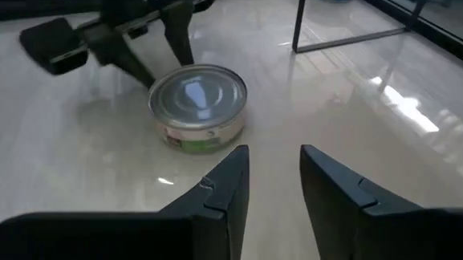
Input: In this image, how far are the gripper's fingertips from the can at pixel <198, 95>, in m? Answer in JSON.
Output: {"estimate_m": 0.145}
